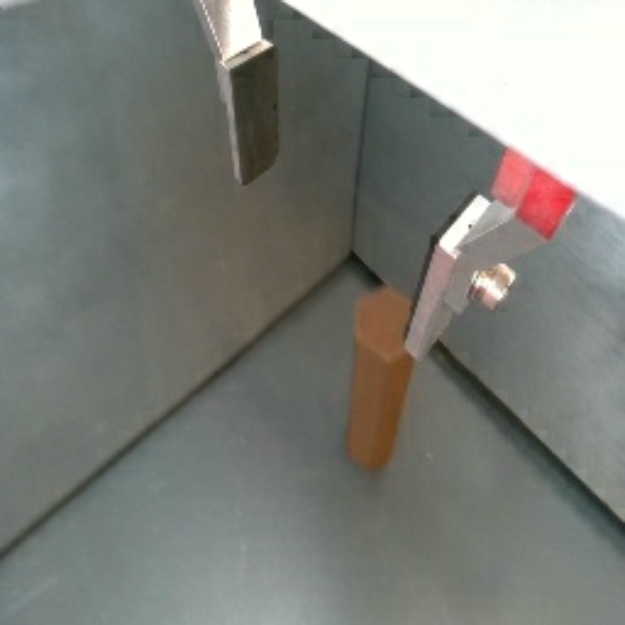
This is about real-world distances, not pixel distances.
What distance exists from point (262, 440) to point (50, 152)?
190mm

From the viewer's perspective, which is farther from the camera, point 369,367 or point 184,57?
point 184,57

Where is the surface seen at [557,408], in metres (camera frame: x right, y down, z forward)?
(0.158, 0.044, 0.237)

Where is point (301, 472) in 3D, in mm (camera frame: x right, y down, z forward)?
(-2, 77, 251)

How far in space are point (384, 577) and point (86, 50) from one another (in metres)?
0.300

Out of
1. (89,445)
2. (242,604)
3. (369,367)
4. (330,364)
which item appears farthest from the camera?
(330,364)

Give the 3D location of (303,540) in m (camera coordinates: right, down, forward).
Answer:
(-0.001, 0.103, 0.231)

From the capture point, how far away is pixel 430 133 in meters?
0.288

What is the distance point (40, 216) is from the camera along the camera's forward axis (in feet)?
0.750

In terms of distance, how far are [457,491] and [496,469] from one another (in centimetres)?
3.0

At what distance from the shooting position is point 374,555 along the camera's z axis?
226mm

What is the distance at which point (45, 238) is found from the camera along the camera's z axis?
230 mm

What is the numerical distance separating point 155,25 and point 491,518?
32.2 centimetres

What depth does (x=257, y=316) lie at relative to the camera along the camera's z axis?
11.57 inches

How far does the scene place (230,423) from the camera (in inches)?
10.60

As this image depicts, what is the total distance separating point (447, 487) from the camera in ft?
0.797

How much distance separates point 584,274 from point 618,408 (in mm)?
62

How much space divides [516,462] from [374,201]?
179 mm

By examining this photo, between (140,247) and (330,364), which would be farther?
(330,364)

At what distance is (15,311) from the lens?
0.225 meters

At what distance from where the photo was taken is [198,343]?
0.899 feet

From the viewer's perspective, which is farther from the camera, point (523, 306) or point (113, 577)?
point (523, 306)

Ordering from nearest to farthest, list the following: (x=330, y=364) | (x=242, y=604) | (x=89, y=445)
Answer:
(x=242, y=604), (x=89, y=445), (x=330, y=364)
